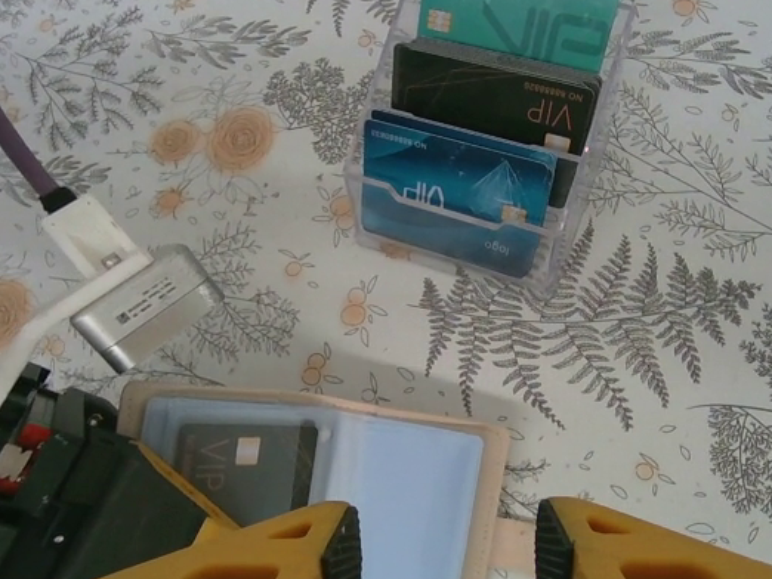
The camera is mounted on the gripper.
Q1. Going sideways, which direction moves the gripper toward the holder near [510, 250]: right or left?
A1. Right.

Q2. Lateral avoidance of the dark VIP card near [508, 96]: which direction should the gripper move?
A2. Left.

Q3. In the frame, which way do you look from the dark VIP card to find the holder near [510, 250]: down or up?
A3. Down.

